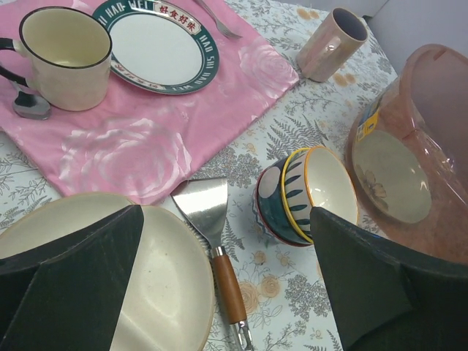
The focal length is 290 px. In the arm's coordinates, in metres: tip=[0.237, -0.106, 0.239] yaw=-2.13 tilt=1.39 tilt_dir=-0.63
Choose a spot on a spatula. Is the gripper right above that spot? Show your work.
Spatula: at (200, 199)
Where the gripper would land: (153, 273)
Error right in the picture ~ 0.053 m
Error up in the picture ~ 0.104 m
Picture right, in the arm's axes = (cos(yaw), sin(yaw)) = (cos(-2.13), sin(-2.13)) = (-0.531, -0.848)
Picture up, in the arm's axes = (-sin(yaw), cos(yaw)) = (0.848, -0.531)
Move = error right * picture right + error up * picture up = 0.053 * (-0.531, -0.848) + 0.104 * (0.848, -0.531) = (0.060, -0.100) m
Target = tip + move = (0.237, -0.106) + (0.060, -0.100) = (0.297, -0.206) m
Length of the move = sqrt(0.060**2 + (-0.100)**2) = 0.117 m
Lined up (within 0.02 m)? 0.117 >= 0.02, so no
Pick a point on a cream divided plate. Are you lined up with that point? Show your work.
Cream divided plate: at (168, 308)
Where the gripper would land: (153, 273)
Error right in the picture ~ 0.020 m
Error up in the picture ~ -0.034 m
Picture right, in the arm's axes = (cos(yaw), sin(yaw)) = (cos(-2.13), sin(-2.13)) = (-0.531, -0.848)
Picture up, in the arm's axes = (-sin(yaw), cos(yaw)) = (0.848, -0.531)
Move = error right * picture right + error up * picture up = 0.020 * (-0.531, -0.848) + (-0.034) * (0.848, -0.531) = (-0.039, 0.001) m
Target = tip + move = (0.237, -0.106) + (-0.039, 0.001) = (0.198, -0.105) m
Length of the move = sqrt((-0.039)**2 + 0.001**2) = 0.039 m
Lined up (within 0.02 m)? 0.039 >= 0.02, so no
